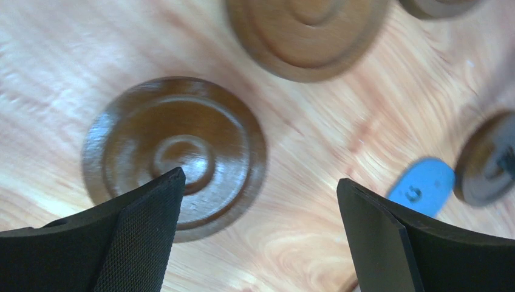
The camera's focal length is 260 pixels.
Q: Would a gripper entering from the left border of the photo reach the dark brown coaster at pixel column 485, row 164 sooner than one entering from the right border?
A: no
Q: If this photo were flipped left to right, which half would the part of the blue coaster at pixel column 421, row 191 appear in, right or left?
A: left
